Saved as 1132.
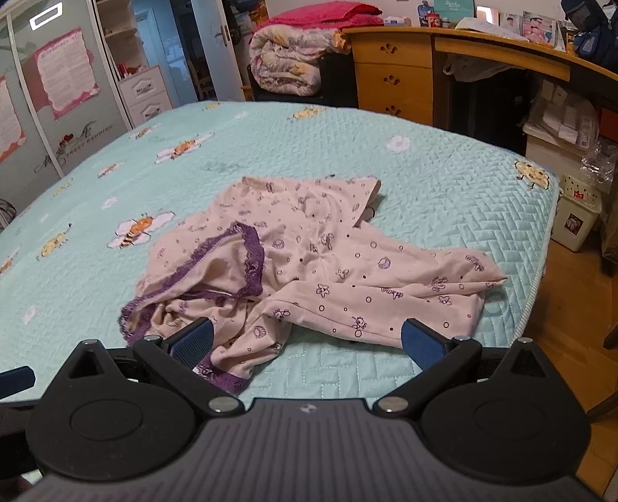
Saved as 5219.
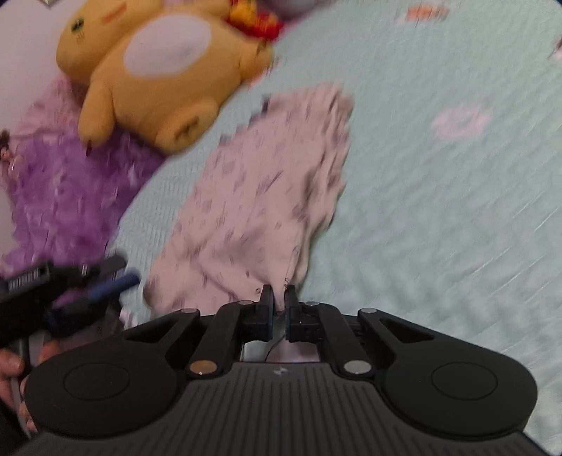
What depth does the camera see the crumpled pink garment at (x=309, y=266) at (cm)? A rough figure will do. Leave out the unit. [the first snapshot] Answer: 29
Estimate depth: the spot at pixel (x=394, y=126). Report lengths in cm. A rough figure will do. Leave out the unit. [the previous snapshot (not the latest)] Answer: 55
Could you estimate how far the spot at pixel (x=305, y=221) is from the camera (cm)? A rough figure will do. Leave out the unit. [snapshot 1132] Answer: 34
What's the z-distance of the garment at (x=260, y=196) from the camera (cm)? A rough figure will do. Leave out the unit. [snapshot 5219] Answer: 20
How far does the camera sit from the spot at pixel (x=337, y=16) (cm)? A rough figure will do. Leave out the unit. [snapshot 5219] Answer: 51
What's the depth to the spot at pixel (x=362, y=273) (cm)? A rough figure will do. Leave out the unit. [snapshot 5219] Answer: 15
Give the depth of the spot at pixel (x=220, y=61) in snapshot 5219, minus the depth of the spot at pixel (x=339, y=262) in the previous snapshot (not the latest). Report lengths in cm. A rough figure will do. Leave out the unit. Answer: 24
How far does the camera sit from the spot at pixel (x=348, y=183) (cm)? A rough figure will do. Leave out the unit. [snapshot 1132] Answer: 39
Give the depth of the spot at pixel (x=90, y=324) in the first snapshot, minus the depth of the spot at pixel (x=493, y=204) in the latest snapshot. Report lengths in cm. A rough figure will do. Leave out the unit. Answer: 18
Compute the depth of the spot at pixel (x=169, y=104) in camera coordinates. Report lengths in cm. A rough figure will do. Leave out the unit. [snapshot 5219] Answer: 50
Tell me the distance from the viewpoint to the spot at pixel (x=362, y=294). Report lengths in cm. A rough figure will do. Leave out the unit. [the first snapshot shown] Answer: 24
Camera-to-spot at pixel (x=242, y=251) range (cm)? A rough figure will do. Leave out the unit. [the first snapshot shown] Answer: 29
